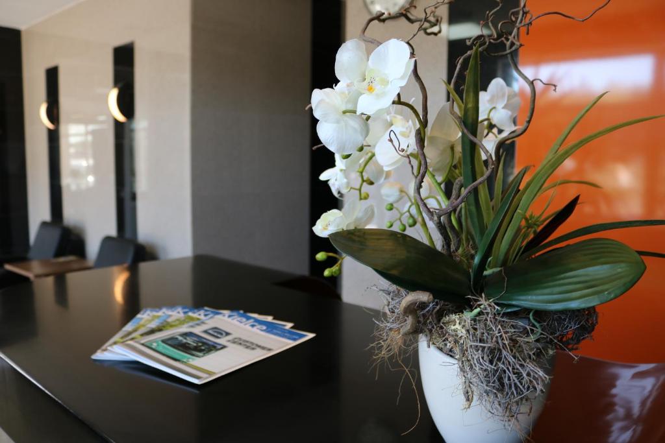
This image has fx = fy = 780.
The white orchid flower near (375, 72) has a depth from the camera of 35.9 inches.
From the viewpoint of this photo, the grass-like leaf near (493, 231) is 36.7 inches away.
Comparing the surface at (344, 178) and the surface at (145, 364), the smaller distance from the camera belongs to the surface at (344, 178).
